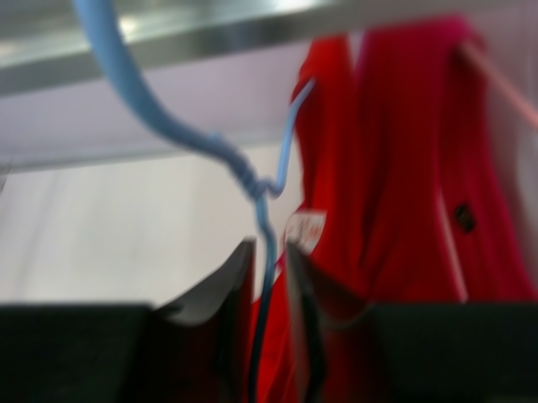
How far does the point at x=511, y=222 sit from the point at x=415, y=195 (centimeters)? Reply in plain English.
The point at x=415, y=195 and the point at x=511, y=222 sit about 6.5 cm from each other.
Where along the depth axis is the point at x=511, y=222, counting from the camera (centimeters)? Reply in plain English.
In this image, the depth of the point at x=511, y=222 is roughly 18.8 cm.
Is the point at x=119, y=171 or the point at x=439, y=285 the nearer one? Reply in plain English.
From the camera's viewpoint, the closer of the point at x=119, y=171 and the point at x=439, y=285 is the point at x=439, y=285.
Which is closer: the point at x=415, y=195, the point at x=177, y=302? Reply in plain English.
Between the point at x=415, y=195 and the point at x=177, y=302, the one that comes first in depth is the point at x=177, y=302.
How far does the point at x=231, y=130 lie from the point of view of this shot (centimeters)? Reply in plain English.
The photo places the point at x=231, y=130 at a depth of 64.9 cm.
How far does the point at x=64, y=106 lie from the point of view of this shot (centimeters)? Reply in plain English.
The point at x=64, y=106 has a depth from the camera of 57.6 cm.
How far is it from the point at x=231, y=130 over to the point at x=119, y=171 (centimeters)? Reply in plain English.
The vector from the point at x=231, y=130 to the point at x=119, y=171 has a length of 24.7 cm.
